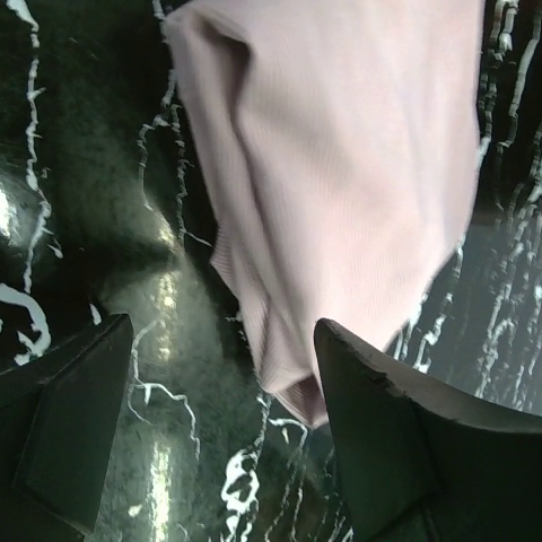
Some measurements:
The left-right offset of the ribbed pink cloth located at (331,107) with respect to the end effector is 3cm right.
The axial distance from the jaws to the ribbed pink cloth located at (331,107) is 3cm.
